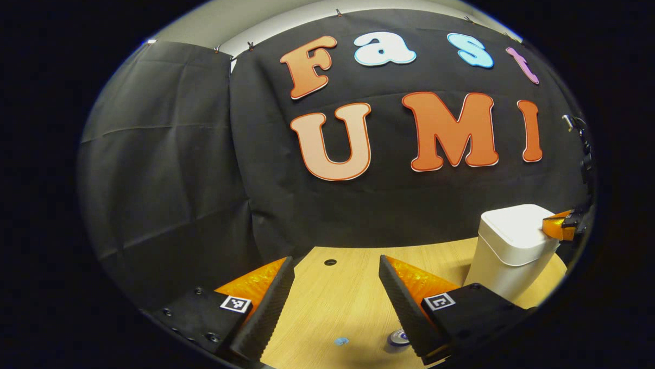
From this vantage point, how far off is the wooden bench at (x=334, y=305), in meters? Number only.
0.361
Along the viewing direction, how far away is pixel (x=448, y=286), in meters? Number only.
0.072
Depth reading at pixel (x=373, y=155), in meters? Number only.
0.509
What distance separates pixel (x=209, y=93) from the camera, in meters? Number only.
0.476
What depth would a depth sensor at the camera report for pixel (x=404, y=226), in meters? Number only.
0.557
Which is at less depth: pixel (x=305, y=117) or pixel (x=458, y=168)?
pixel (x=458, y=168)
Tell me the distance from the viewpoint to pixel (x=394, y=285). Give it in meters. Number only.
0.096
